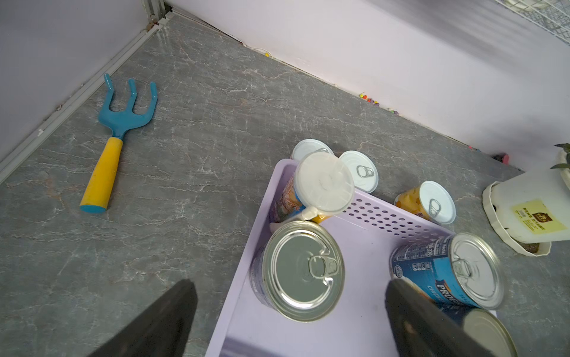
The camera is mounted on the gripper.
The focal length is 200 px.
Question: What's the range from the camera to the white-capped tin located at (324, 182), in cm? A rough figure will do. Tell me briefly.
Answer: I'd estimate 20 cm.

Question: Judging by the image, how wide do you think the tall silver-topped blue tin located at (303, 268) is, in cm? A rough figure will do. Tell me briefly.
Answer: 8 cm

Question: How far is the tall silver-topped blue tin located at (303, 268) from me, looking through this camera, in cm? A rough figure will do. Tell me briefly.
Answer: The depth is 19 cm.

